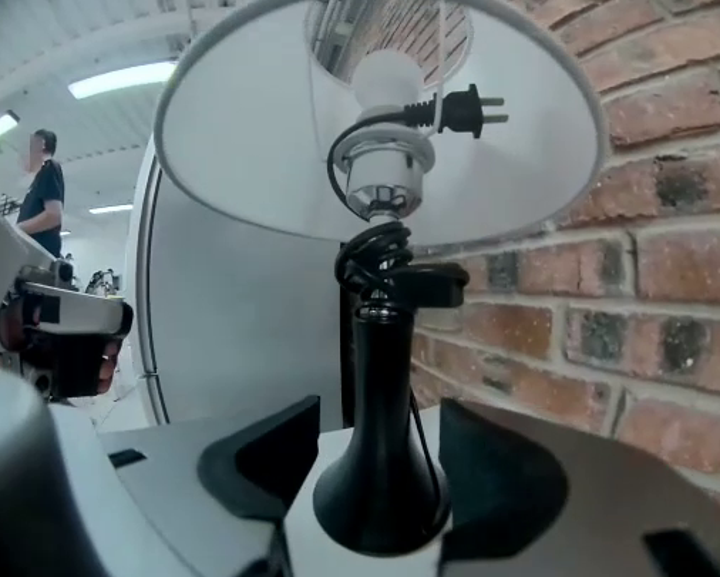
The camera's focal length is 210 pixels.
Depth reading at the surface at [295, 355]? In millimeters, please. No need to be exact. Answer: 531
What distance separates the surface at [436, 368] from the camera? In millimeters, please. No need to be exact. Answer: 299
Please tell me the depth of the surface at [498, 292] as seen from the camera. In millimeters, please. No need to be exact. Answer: 205
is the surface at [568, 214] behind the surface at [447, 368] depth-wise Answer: no
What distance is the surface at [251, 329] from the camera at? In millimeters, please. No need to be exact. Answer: 495
